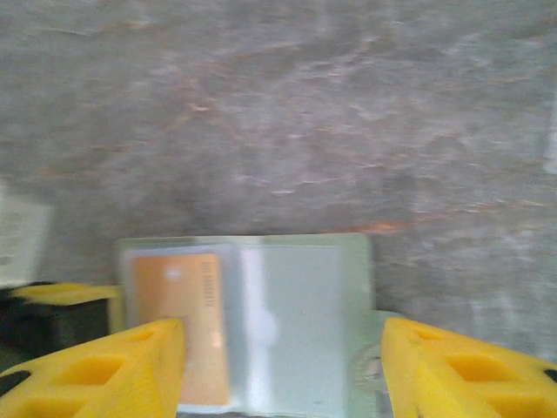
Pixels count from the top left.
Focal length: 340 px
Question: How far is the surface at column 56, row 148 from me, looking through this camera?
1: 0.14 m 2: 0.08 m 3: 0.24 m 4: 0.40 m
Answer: 3: 0.24 m

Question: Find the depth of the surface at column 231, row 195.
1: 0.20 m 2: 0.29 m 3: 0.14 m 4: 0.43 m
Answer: 1: 0.20 m

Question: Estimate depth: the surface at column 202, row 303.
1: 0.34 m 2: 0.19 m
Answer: 2: 0.19 m

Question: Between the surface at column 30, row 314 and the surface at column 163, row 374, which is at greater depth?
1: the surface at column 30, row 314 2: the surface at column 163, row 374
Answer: 1: the surface at column 30, row 314

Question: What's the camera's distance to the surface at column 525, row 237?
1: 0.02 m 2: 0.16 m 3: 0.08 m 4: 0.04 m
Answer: 2: 0.16 m

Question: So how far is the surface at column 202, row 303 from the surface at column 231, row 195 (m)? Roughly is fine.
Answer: 0.06 m

